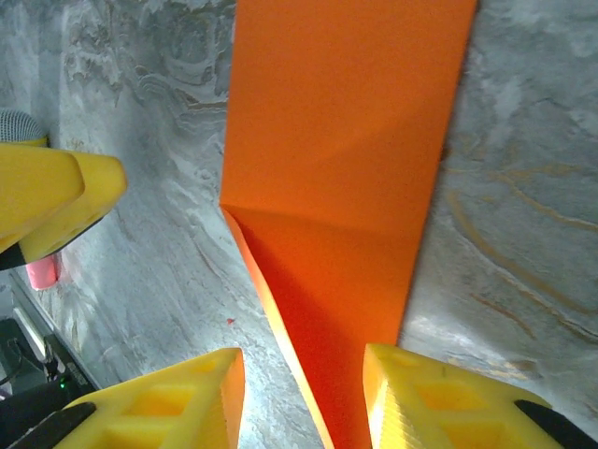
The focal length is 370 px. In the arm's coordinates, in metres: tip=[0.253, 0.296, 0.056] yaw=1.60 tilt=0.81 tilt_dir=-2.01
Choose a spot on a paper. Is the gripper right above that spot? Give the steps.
Paper: pixel (346, 140)
Going straight down, the gripper lands at: (380, 322)
Gap right in the picture ≈ -0.012 m
Gap up in the picture ≈ 0.059 m
Picture right, in the arm's axes = (cos(yaw), sin(yaw)) = (cos(1.60), sin(1.60)) = (-0.029, 1.000)
Picture up, in the arm's axes = (-sin(yaw), cos(yaw)) = (-1.000, -0.029)
Move = gap right × picture right + gap up × picture up = -0.012 × (-0.029, 1.000) + 0.059 × (-1.000, -0.029) = (-0.059, -0.014) m
New position = tip + move = (0.253, 0.296) + (-0.059, -0.014) = (0.194, 0.282) m
Length of the move = √((-0.059)² + (-0.014)²) = 0.061 m
Lined up (within 0.02 m)? 0.061 ≥ 0.02, so no
